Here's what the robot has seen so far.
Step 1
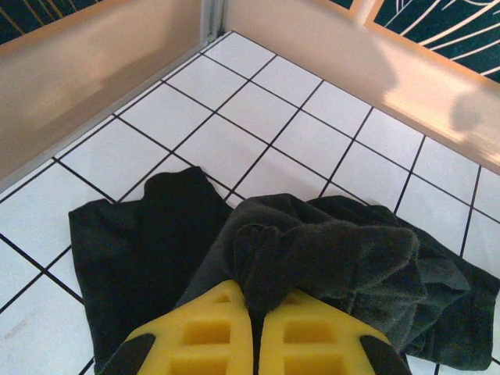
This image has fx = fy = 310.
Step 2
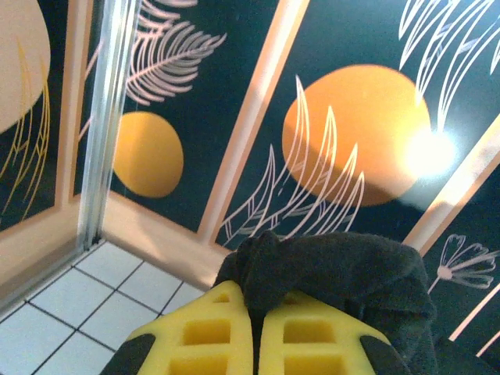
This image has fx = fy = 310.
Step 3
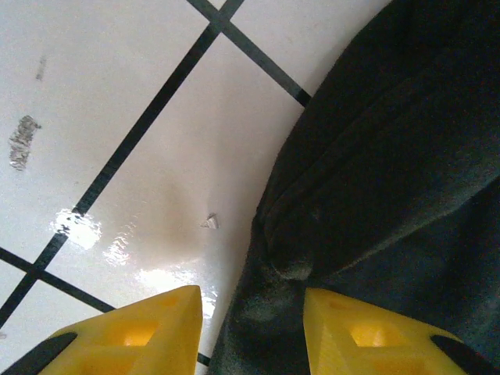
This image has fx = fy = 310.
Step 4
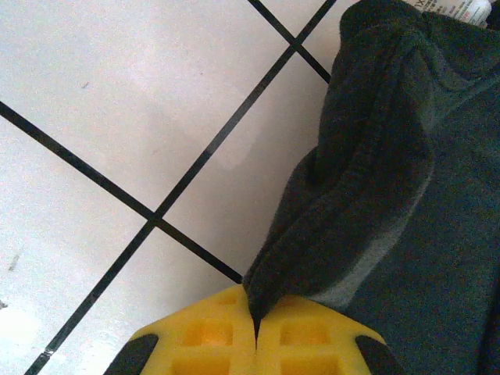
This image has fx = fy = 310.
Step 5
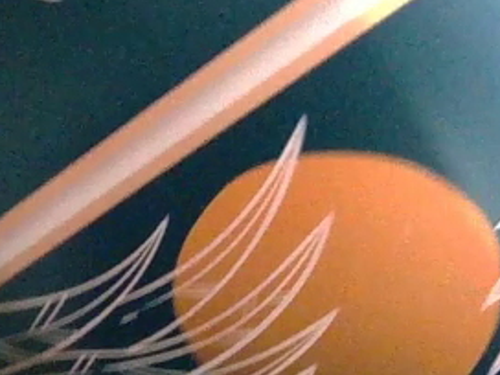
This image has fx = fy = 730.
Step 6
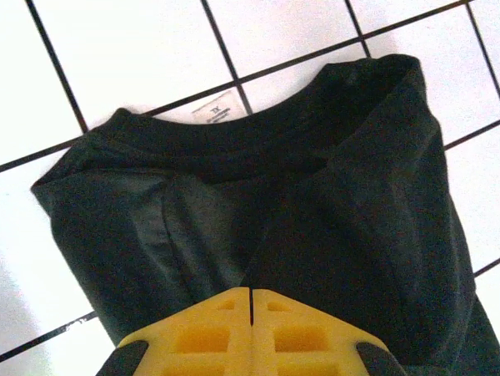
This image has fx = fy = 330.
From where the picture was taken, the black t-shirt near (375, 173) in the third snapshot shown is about 93 millimetres away.
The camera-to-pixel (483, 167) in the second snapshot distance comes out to 457 millimetres.
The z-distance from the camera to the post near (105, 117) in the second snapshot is 571 millimetres.
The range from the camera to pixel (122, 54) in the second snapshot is 529 millimetres.
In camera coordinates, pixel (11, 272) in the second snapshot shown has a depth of 533 millimetres.
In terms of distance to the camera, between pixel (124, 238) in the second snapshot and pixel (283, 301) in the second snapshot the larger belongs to pixel (124, 238) in the second snapshot.
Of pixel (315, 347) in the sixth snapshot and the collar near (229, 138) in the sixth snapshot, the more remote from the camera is the collar near (229, 138) in the sixth snapshot.
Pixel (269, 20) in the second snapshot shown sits 461 millimetres from the camera.
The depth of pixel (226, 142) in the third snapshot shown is 100 millimetres.
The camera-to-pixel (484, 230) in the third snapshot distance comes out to 110 millimetres.
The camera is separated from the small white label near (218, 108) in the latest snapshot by 215 millimetres.
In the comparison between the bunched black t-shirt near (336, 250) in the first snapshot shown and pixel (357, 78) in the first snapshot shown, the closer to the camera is the bunched black t-shirt near (336, 250) in the first snapshot shown.
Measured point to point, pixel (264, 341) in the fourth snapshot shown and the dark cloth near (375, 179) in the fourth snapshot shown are 47 millimetres apart.
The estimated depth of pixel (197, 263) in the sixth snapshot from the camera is 202 millimetres.
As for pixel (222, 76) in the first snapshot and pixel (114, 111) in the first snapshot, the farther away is pixel (222, 76) in the first snapshot.
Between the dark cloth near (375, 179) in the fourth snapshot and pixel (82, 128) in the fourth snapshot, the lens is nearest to the dark cloth near (375, 179) in the fourth snapshot.
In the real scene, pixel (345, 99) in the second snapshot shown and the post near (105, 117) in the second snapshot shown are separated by 426 millimetres, point to point.
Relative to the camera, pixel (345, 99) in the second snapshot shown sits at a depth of 474 millimetres.
